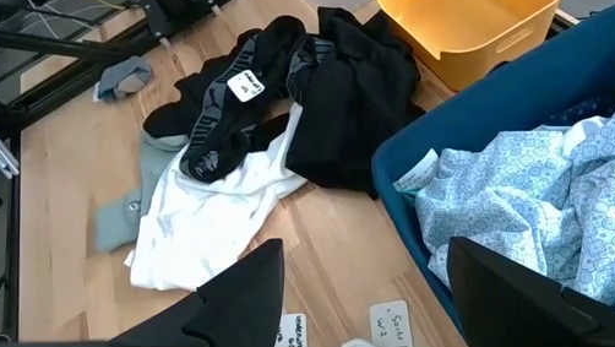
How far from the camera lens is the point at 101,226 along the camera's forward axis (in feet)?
1.771

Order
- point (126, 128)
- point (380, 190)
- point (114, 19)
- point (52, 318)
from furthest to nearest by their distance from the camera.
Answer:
point (114, 19)
point (126, 128)
point (52, 318)
point (380, 190)

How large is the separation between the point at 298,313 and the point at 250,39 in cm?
39.3

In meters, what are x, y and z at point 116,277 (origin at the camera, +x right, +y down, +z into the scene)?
(-0.233, 0.128, 0.497)

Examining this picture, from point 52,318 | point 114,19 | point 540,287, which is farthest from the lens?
point 114,19

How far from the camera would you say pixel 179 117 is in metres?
0.565

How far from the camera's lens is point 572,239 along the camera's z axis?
215 millimetres

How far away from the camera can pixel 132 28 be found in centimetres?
77.1

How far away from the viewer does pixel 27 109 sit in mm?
756

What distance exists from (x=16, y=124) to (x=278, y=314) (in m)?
0.841

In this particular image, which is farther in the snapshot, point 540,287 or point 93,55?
point 93,55

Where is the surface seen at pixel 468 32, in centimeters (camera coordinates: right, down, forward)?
(20.6, -18.0, 49.7)

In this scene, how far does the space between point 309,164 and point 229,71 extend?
0.698 feet

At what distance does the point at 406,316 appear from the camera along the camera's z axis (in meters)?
0.352

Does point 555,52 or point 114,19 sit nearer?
point 555,52

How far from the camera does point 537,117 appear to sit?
0.328m

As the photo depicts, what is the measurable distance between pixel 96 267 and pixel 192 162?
0.604 feet

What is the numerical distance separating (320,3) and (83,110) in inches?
17.68

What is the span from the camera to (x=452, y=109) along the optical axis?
29.8cm

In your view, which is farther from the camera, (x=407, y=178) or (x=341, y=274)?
(x=341, y=274)

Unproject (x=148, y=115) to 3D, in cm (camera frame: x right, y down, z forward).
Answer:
(-22.9, -8.3, 59.3)

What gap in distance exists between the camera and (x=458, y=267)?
9.4 centimetres

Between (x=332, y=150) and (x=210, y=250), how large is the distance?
0.175 m
